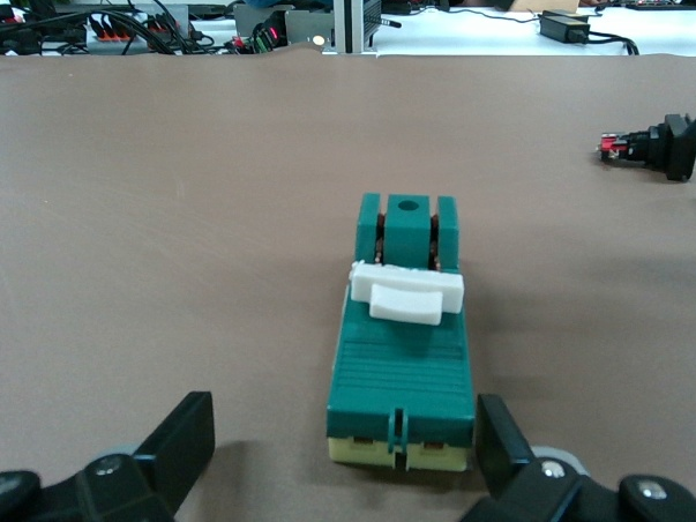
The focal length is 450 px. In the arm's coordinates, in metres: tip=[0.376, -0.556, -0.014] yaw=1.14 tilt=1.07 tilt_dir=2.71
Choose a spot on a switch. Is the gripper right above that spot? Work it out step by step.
Switch: at (402, 356)
Going straight down, the gripper lands at: (344, 419)
Error right in the image ≈ 0.019 m
Error up in the image ≈ -0.003 m
Image right, in the arm's axes = (cos(yaw), sin(yaw)) = (cos(1.14), sin(1.14)) = (0.418, 0.909)
Image up, in the arm's axes = (-sin(yaw), cos(yaw)) = (-0.909, 0.418)
Move = error right · image right + error up · image up = 0.019 · (0.418, 0.909) + (-0.003) · (-0.909, 0.418) = (0.011, 0.016) m
Target = tip + move = (0.376, -0.556) + (0.011, 0.016) = (0.387, -0.540) m
Distance to move = √(0.011² + 0.016²) = 0.019 m
Lined up (within 0.02 m)? 0.019 < 0.02, so yes
